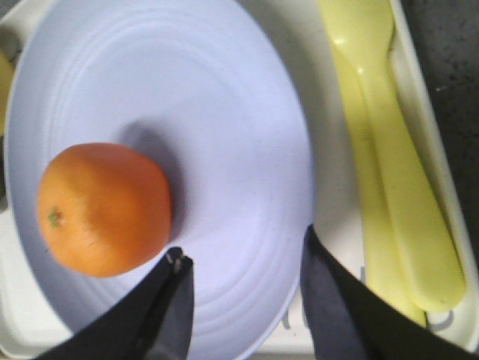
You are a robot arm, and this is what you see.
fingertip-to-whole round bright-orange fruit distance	87 mm
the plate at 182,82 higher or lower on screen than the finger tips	Higher
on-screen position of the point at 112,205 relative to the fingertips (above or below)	Above
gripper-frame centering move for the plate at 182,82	Left 36 mm, up 44 mm
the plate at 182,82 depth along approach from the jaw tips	124 mm
